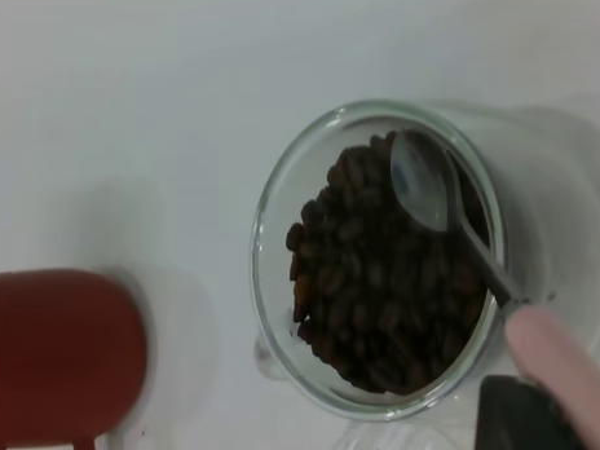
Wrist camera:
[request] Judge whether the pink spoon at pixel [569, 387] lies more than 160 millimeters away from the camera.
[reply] Nope
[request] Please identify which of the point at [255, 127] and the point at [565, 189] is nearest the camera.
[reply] The point at [565, 189]
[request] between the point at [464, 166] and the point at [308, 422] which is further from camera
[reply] The point at [308, 422]
